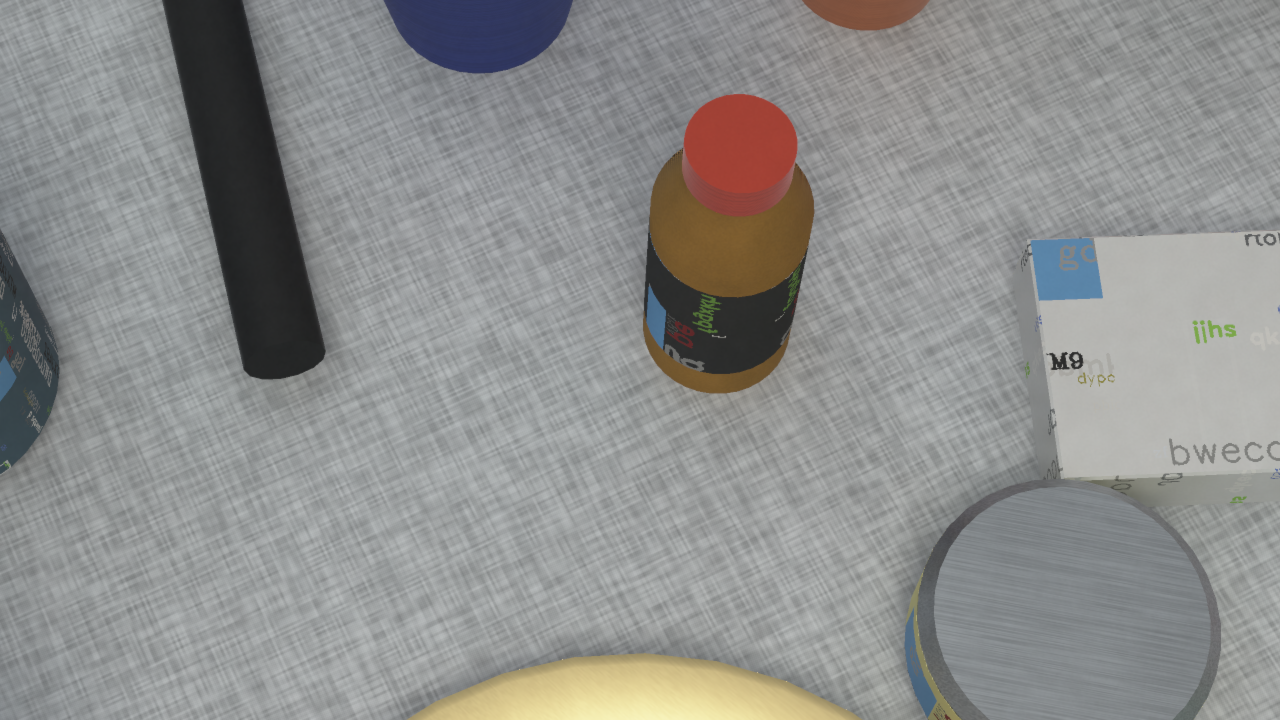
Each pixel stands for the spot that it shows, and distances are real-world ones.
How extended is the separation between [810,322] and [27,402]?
0.775ft

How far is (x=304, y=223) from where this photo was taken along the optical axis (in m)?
0.701

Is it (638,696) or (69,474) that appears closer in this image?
(638,696)

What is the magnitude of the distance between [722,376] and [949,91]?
133mm

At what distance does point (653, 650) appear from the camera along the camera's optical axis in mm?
647

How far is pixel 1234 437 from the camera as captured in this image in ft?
2.133

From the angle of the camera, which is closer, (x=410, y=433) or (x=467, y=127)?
(x=410, y=433)

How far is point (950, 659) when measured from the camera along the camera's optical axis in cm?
61.2

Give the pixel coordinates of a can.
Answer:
[1062,612]

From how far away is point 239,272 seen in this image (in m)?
0.667

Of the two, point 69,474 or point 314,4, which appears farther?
point 314,4

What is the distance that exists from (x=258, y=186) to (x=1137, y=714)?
301mm

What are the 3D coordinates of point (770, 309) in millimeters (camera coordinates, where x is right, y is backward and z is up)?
(37, -634, 14)

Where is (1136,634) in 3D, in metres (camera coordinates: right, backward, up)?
(0.137, -0.616, -0.076)

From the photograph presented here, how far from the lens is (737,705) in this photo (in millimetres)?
623

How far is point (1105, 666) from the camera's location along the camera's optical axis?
0.612m

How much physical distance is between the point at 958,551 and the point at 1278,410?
11.0 cm

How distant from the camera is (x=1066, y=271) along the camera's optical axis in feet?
2.202
